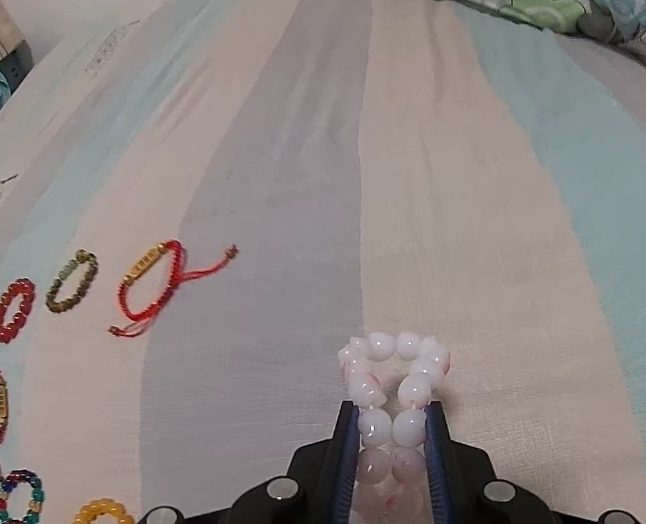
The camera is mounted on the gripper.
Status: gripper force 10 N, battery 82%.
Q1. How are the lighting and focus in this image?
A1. The lighting is soft and fairly even, and the image is mostly clear with a slight softness.

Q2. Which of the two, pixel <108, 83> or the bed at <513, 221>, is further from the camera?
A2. pixel <108, 83>

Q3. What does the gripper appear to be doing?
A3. It seems to be picking up or placing a beaded bracelet on the striped sheet.

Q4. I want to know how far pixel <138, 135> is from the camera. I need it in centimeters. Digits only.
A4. 46.3

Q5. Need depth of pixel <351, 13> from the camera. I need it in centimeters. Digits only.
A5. 59.3

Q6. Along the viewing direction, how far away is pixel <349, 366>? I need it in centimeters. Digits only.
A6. 13.0

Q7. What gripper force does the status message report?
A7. 10 N

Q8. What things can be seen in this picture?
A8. Bracelets, a striped sheet, gripper fingers, and some fabric at the top edge

